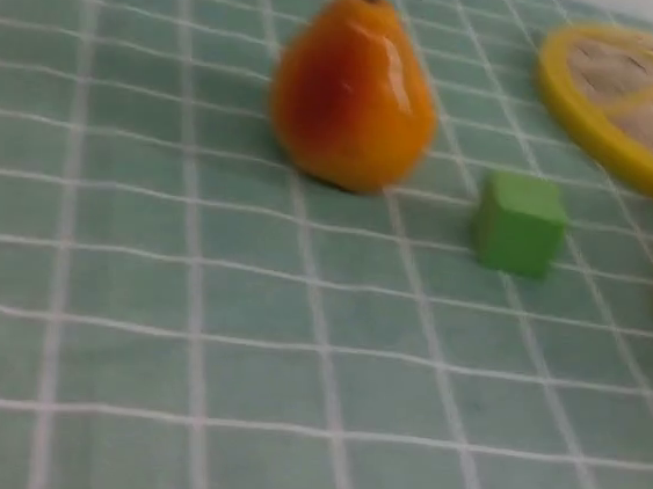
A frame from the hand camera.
Split the photo with one vertical cut so the pear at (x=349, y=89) and the green cube at (x=520, y=217) land in different parts: is the pear in the right or left part?
left
When the pear is pulled away from the green cube at (x=520, y=217), which side of the pear goes last, left or right?
right
Would the gripper need to open less wide for the pear than for the green cube at (x=520, y=217)?
no
If the photo were rotated 90 degrees clockwise, which would be further right: the green cube at (x=520, y=217) or the pear?
the pear
If the photo were read like a map with north at the top, which of the pear or the green cube at (x=520, y=217) would be further south?
the green cube
If the green cube at (x=520, y=217) were used as a stand-in for the size of the pear, would that underestimate or overestimate the size of the pear?
underestimate
